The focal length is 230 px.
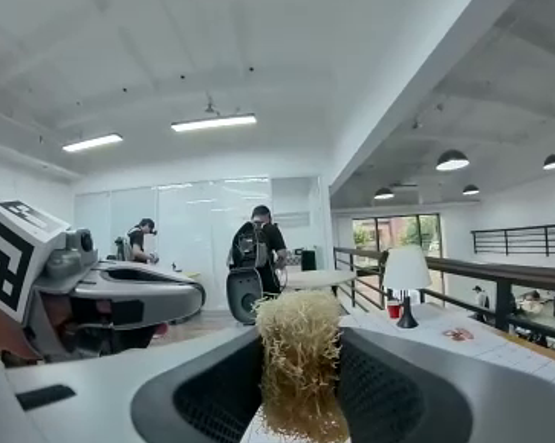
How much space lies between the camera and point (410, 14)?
1.024 metres

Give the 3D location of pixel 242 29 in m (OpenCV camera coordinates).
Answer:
(-0.493, -2.341, 2.359)

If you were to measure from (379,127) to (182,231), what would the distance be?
390.1 cm

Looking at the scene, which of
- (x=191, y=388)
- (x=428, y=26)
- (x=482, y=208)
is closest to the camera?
(x=191, y=388)

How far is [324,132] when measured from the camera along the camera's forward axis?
4.142 meters

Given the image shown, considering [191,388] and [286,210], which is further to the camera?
[286,210]

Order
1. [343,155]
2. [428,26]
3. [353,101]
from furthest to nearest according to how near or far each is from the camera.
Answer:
1. [343,155]
2. [353,101]
3. [428,26]

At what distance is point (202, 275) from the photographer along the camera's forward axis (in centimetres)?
431.3

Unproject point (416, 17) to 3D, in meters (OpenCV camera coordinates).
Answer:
(0.812, -1.268, 0.974)

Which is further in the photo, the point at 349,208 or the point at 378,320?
the point at 349,208

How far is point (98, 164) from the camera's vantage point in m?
4.521

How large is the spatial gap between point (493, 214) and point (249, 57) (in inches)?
289.65

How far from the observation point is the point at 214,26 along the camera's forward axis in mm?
2291

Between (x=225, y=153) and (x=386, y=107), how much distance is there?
3.325 metres

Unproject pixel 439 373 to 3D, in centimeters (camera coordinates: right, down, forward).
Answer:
(4.4, 4.3, 4.8)

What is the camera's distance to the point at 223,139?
171.24 inches

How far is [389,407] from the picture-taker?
0.188 ft

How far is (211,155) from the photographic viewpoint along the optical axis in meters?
4.361

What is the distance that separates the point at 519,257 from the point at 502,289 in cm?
654.7

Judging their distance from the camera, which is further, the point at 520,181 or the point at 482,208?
the point at 482,208

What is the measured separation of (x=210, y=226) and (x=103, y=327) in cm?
439.7

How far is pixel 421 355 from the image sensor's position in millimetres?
59

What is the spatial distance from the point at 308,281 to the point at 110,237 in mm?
4366
